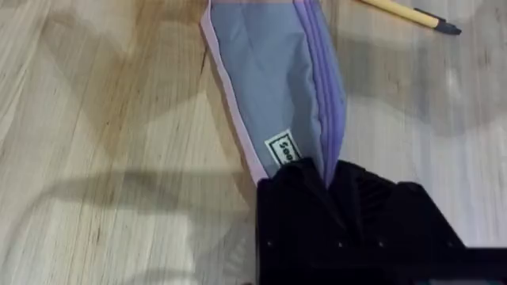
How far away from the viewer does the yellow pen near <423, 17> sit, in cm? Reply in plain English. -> 33.7 cm, roughly.
